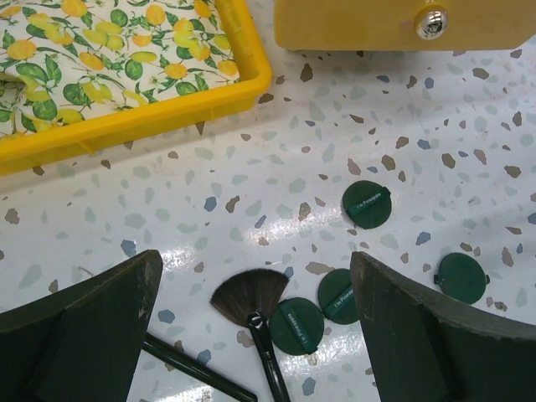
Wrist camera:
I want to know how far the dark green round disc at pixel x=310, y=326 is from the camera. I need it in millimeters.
Depth: 305 millimeters.

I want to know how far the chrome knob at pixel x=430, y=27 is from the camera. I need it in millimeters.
Depth: 235 millimeters.

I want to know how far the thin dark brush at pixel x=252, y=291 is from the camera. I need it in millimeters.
Depth: 303 millimeters.

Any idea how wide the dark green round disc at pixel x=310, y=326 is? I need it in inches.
About 2.0 inches across.

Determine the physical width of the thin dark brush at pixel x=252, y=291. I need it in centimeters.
Around 6.2 centimeters across.

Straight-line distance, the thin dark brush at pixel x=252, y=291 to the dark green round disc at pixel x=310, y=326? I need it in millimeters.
Around 64 millimeters.

